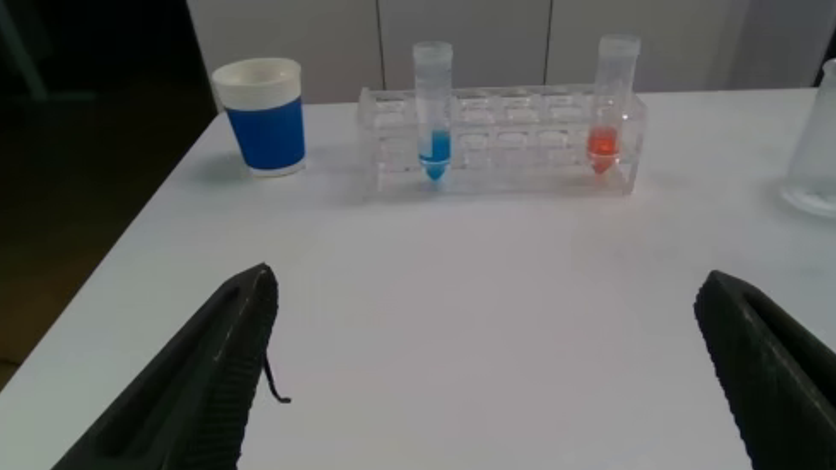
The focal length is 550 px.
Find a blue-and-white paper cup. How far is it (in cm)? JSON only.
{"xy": [264, 101], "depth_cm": 47.6}
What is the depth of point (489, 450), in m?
0.288
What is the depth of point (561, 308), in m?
0.371
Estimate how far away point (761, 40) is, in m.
1.124
